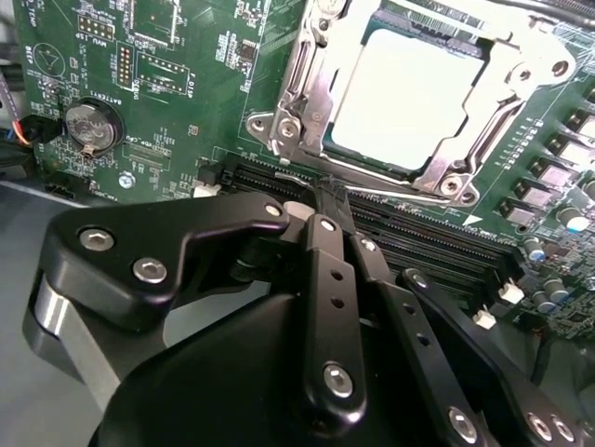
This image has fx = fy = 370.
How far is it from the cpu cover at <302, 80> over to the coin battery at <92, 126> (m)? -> 0.089 m
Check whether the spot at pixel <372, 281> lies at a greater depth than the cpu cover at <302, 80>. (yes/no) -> no
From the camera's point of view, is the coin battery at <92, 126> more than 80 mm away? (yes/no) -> yes
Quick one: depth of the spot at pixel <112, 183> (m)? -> 0.174 m
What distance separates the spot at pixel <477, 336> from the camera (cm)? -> 10.2 cm
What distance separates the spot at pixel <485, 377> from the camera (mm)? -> 90 mm
